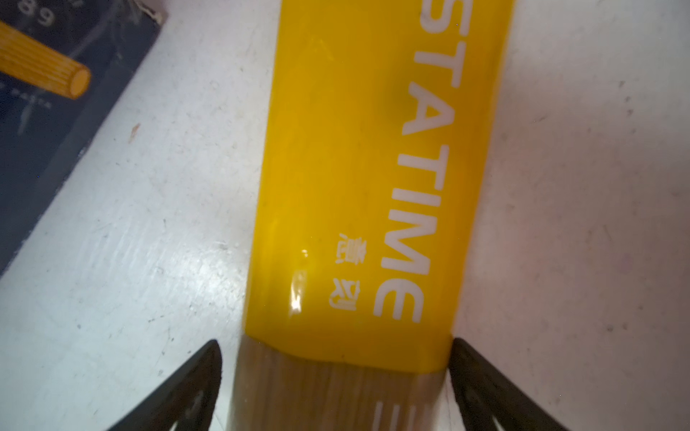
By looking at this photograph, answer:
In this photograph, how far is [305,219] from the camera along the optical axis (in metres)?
0.07

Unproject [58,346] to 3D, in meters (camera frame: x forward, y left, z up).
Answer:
(0.113, 0.128, -0.058)

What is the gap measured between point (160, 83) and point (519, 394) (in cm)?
16.6

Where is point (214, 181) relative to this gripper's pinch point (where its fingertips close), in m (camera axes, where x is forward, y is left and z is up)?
(0.012, 0.051, 0.064)

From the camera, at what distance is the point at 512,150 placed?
101mm

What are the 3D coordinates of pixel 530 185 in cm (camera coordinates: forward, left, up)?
(10.1, -8.4, 1.1)

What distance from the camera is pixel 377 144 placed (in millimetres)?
74

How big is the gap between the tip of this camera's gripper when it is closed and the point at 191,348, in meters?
0.07

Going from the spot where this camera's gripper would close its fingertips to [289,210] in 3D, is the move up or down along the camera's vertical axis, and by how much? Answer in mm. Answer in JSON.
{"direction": "up", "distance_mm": 52}

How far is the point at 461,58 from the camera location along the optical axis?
73 millimetres

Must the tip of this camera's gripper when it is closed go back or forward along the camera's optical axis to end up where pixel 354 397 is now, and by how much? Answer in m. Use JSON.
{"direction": "back", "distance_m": 0.017}

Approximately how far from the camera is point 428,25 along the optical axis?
0.240 feet

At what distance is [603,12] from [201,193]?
0.593 feet

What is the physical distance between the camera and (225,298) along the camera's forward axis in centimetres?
10.9

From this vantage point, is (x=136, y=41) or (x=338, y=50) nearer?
(x=338, y=50)

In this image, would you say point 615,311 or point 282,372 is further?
point 615,311

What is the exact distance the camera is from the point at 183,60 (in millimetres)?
105

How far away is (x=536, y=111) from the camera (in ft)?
0.33

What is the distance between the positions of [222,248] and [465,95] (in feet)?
0.35

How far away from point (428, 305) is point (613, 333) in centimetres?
9.4

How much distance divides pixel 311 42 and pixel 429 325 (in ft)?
0.30

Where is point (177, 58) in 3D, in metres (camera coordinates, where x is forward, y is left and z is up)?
(0.105, 0.067, 0.064)

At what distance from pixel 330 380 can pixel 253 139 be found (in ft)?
0.30

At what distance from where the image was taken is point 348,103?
0.07 m

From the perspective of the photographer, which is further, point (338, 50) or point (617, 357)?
point (617, 357)
